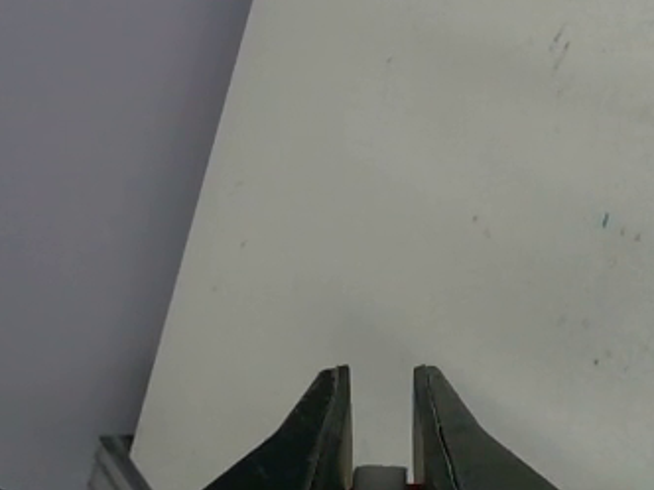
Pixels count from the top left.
The camera is separated from point (337, 162) by 494 mm.
Between point (613, 382) and point (501, 36), the lens is nearest to point (613, 382).
Checking point (105, 250) against point (387, 278), the farther from the camera turns out to be point (105, 250).
Out of point (73, 435) and point (576, 148), the one further from the camera is point (73, 435).
